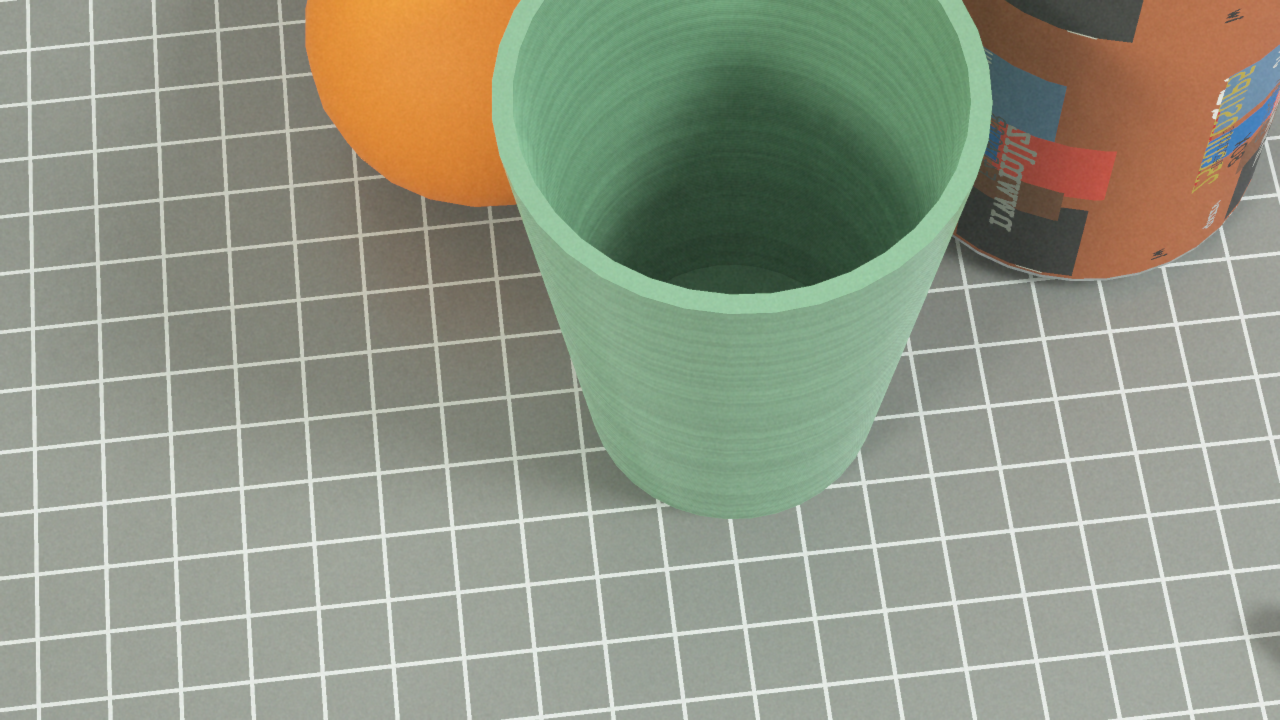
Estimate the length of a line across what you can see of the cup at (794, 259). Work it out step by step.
True span ≈ 5.8 cm
Endpoints: (536, 259), (941, 259)
Apparent span = 941 - 536 = 405 px
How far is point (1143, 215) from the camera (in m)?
0.456
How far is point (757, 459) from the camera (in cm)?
43.1
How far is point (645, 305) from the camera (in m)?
0.375
